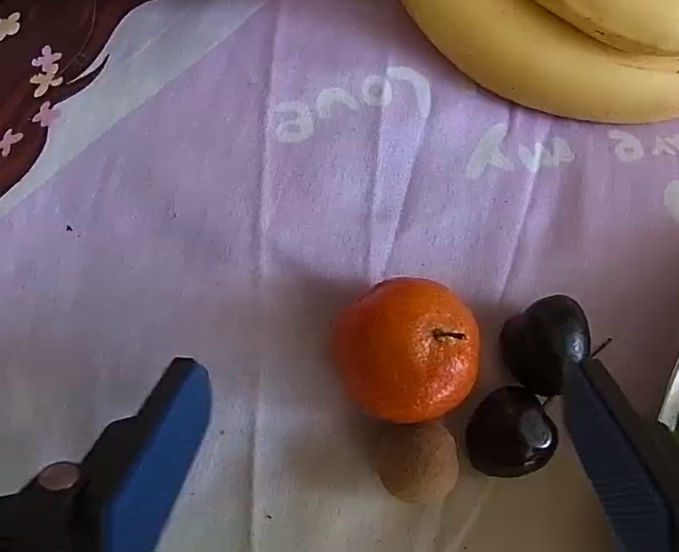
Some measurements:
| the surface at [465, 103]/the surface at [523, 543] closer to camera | The surface at [523, 543]. |
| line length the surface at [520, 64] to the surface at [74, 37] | 6.5 inches. |
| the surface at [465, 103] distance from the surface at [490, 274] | 2.5 inches. |
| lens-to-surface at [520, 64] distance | 6.7 inches. |
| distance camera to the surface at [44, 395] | 6.0 inches. |
